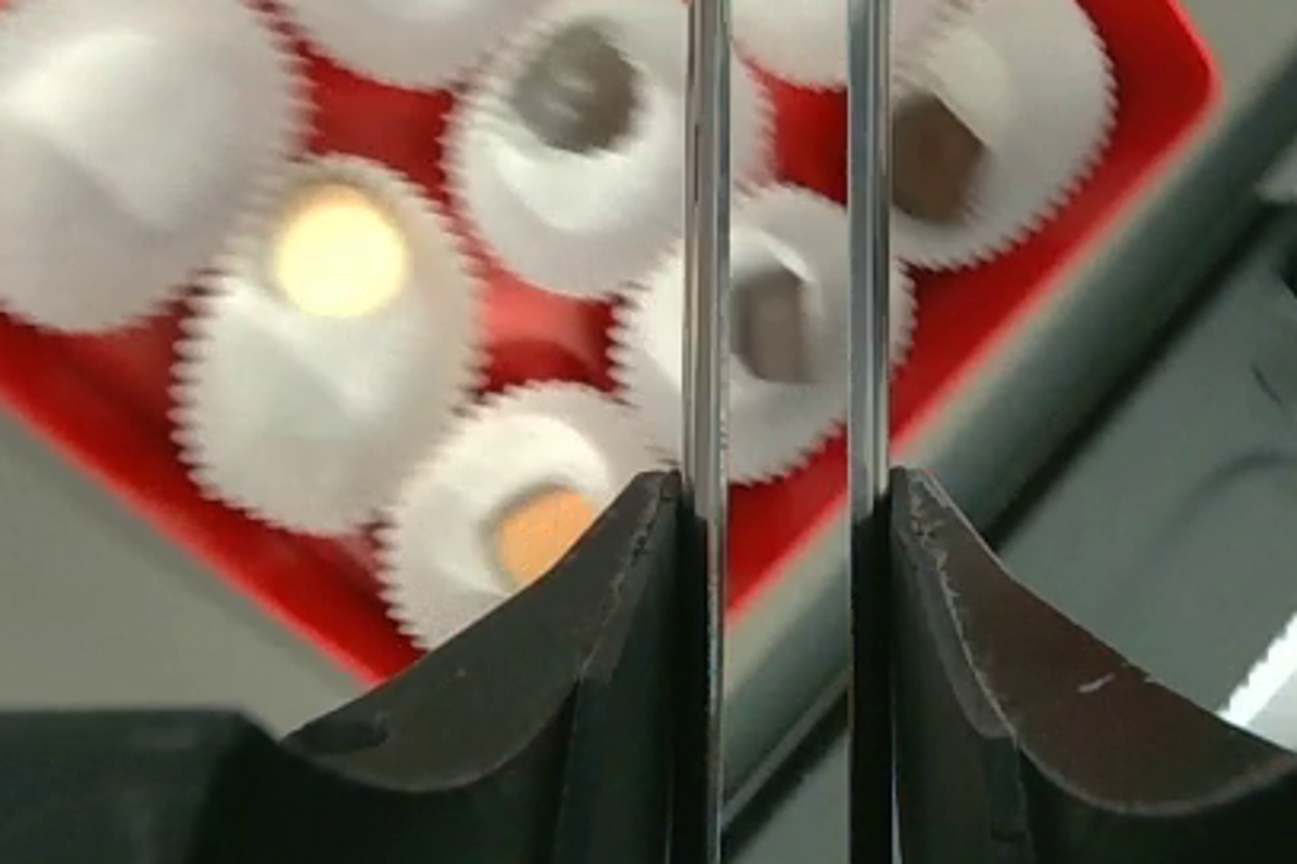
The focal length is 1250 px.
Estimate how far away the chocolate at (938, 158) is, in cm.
33.5
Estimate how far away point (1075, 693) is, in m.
0.083
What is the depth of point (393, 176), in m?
0.281
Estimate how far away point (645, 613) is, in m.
0.103
